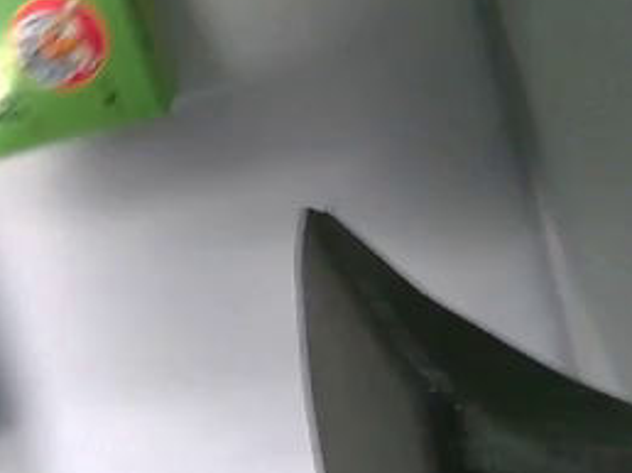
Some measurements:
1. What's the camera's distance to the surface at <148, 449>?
19.4 centimeters.
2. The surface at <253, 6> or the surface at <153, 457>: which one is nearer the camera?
The surface at <253, 6>.
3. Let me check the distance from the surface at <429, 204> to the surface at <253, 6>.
4.7 centimeters.
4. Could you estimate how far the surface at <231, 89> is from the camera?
16.2 centimeters.
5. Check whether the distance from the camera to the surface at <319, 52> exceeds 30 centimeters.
Nope.
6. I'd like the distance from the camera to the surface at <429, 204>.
17.3 centimeters.
